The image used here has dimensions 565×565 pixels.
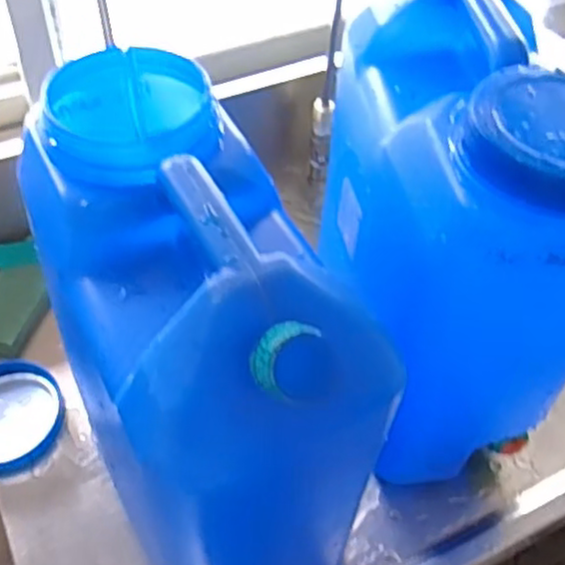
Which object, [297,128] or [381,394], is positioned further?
[297,128]

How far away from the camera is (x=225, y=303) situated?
0.348 meters

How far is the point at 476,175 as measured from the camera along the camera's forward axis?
44.0 centimetres

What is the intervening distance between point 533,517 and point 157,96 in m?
0.554

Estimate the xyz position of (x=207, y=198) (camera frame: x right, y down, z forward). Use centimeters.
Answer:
(-4.3, -4.8, 39.3)

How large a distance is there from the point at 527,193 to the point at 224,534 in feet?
0.990

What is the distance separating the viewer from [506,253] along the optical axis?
1.439 feet

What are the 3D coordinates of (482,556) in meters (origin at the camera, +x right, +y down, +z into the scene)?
(0.192, 0.263, 0.679)

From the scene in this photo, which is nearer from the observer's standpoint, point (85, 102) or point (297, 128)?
point (85, 102)

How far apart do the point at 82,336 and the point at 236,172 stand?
15.3 centimetres

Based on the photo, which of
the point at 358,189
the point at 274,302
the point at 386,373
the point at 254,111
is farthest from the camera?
the point at 254,111

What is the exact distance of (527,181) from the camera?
41.8cm

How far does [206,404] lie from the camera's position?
0.355 meters

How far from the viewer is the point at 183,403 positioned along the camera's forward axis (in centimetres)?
35.1

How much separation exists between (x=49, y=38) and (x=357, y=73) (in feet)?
1.286

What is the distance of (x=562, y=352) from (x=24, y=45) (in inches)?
25.09

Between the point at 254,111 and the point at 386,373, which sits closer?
the point at 386,373

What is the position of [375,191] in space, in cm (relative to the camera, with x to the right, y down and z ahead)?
(7.3, -7.2, 54.8)

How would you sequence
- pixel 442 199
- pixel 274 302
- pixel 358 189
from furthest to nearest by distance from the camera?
pixel 358 189 → pixel 442 199 → pixel 274 302

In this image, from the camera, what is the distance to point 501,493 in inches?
28.92

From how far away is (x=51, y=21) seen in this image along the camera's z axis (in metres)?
0.776

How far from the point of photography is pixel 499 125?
0.437m

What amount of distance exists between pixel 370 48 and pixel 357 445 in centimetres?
33.6
